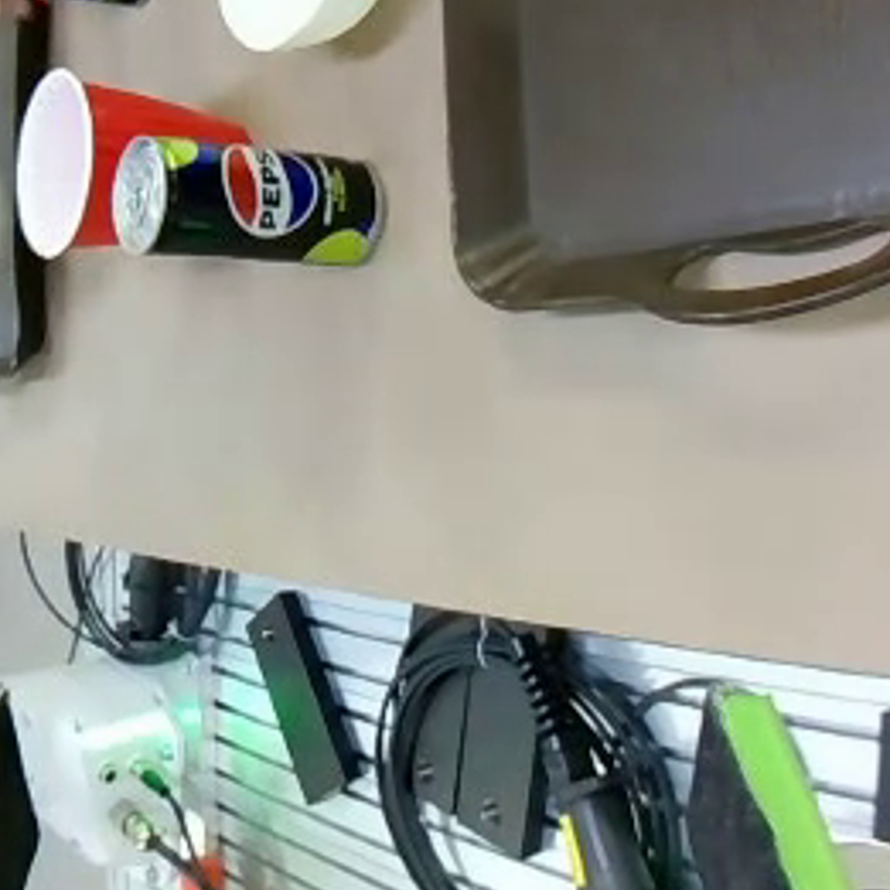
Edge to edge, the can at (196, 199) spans 50 mm.
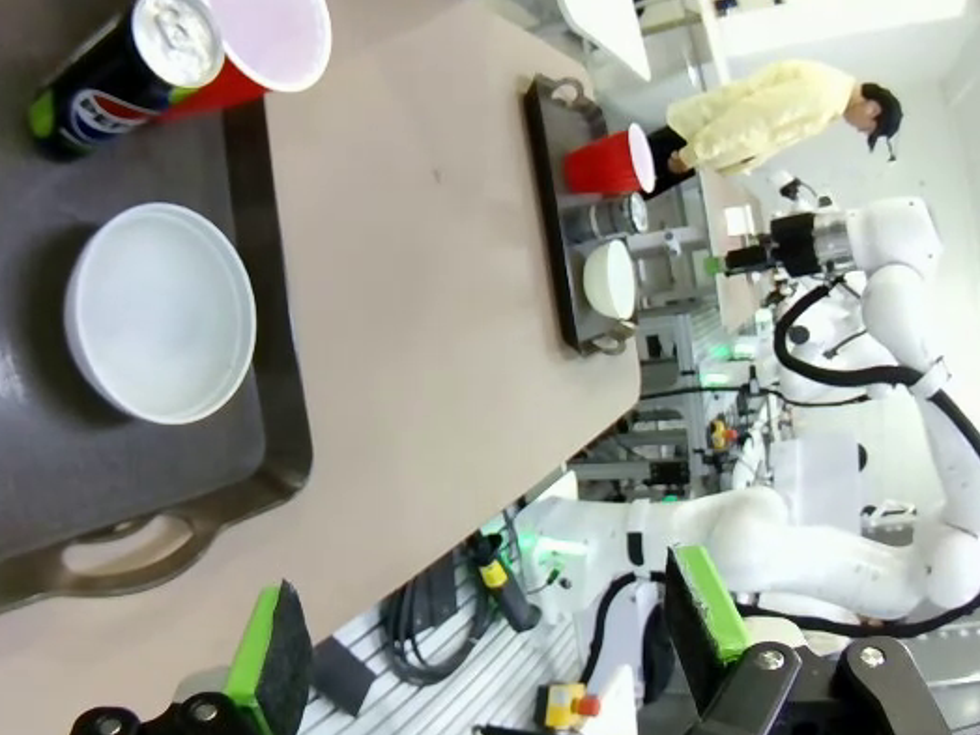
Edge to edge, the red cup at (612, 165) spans 83 mm.
